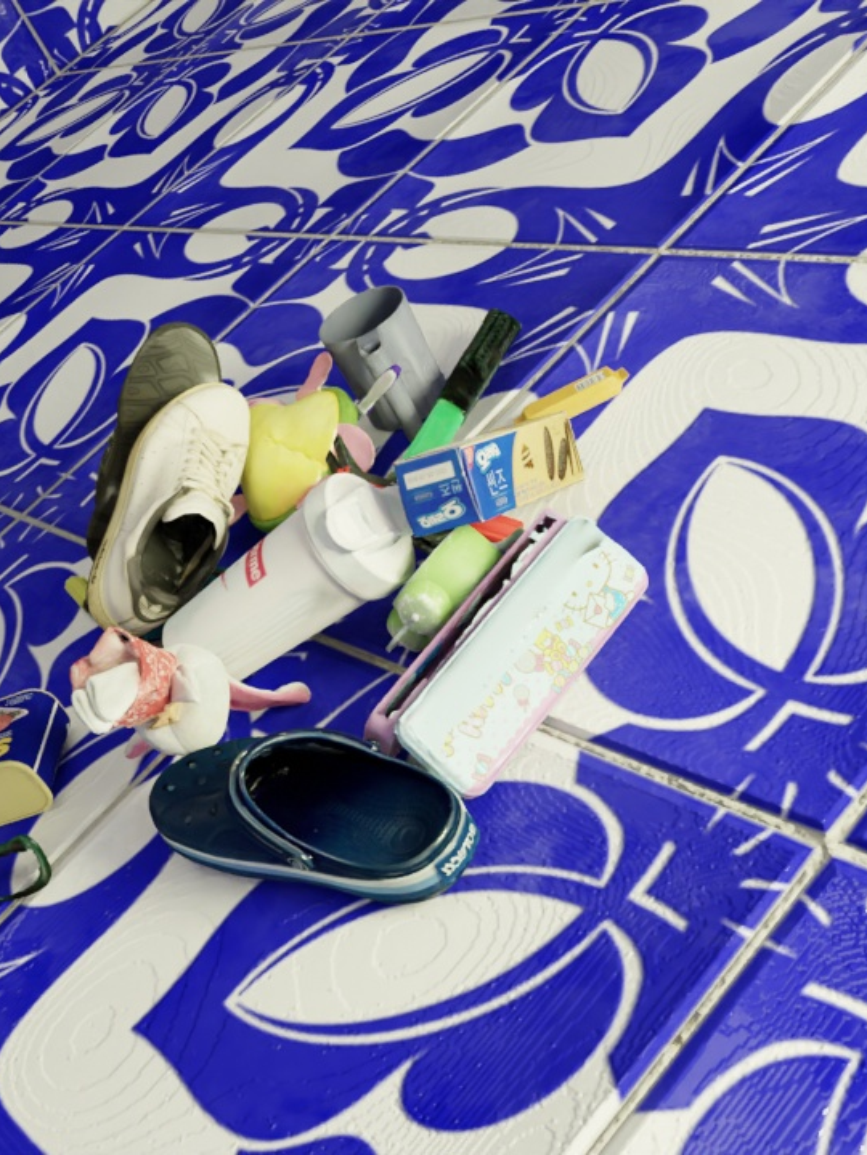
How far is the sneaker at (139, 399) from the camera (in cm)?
136.9
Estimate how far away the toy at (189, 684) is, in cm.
104.6
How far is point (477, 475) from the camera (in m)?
1.036
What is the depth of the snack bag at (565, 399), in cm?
120.6
